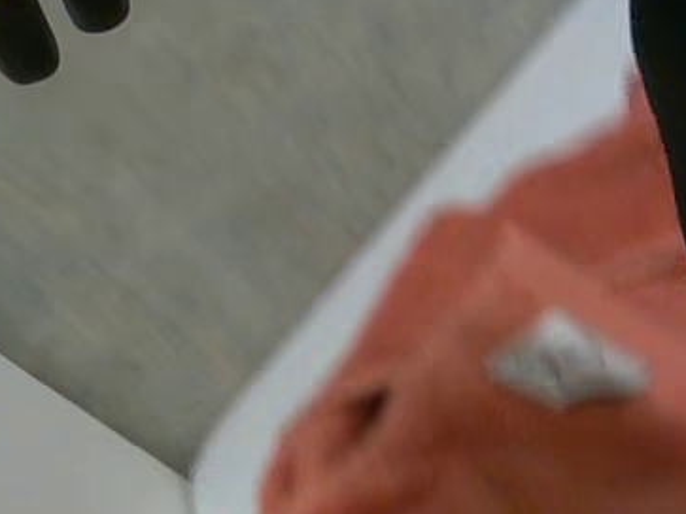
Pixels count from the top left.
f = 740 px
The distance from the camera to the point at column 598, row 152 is 324 mm.
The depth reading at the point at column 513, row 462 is 252 mm.
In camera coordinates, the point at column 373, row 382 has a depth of 333 mm.
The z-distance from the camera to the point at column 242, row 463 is 493 mm.
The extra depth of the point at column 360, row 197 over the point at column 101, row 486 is 115 mm.
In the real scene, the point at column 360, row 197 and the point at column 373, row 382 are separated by 261 mm, point to point.
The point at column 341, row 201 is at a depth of 569 mm.
